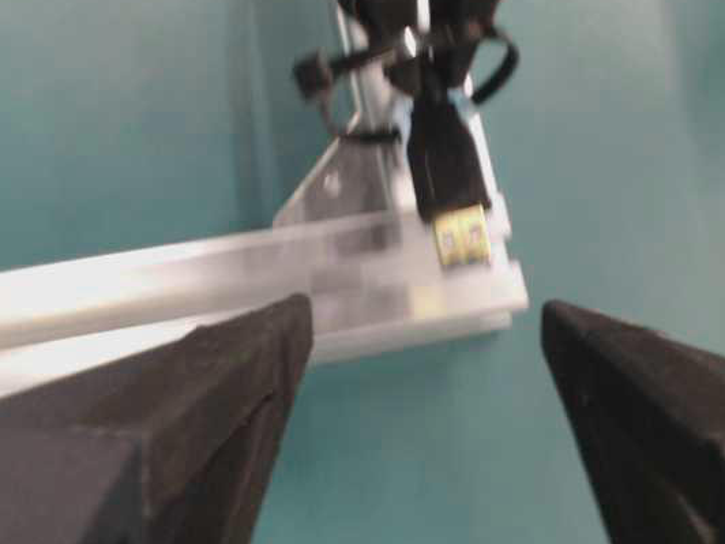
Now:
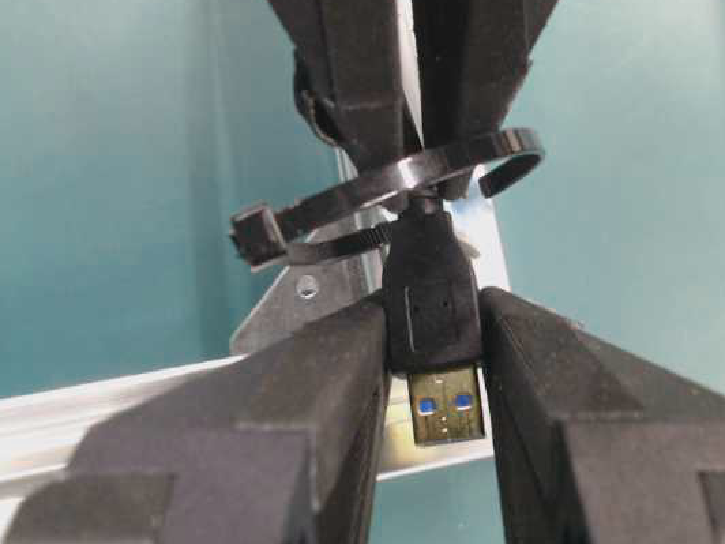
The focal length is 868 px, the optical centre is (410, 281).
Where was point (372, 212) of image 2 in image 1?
[389, 115]
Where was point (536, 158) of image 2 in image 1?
[515, 57]
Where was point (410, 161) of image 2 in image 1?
[423, 34]
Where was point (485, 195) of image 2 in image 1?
[473, 108]
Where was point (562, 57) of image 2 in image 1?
[533, 28]
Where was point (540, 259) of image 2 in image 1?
[517, 183]
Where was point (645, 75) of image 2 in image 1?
[601, 43]
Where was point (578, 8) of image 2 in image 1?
out of view
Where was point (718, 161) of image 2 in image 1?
[662, 111]
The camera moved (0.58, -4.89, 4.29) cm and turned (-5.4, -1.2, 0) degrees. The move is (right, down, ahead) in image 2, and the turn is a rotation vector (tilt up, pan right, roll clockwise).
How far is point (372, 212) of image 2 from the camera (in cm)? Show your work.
In image 1: (389, 115)
Lens distortion: small
Without the rotation = (389, 115) rotated by (5.4, 1.2, 0) degrees = (407, 28)
Shift in y = 28 - 212 = -184 px
Pixels from centre = 28 - 281 = -253 px
Depth = (focal length * move down - pixels from centre * move ahead) / shift = (868 * (-4.89) - (-253) * 4.29) / (-184) = (-4244.52 - (-1085.37)) / (-184) = -3159.15 / (-184) = 17.2 cm
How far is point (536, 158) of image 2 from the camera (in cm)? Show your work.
In image 1: (515, 57)
Lens distortion: small
Without the rotation = (515, 57) rotated by (5.4, 1.2, 0) degrees = (537, -33)
Shift in y = -33 - 158 = -191 px
Pixels from centre = -33 - 281 = -314 px
Depth = (focal length * move down - pixels from centre * move ahead) / shift = (868 * (-4.89) - (-314) * 4.29) / (-191) = (-4244.52 - (-1347.06)) / (-191) = -2897.46 / (-191) = 15.2 cm
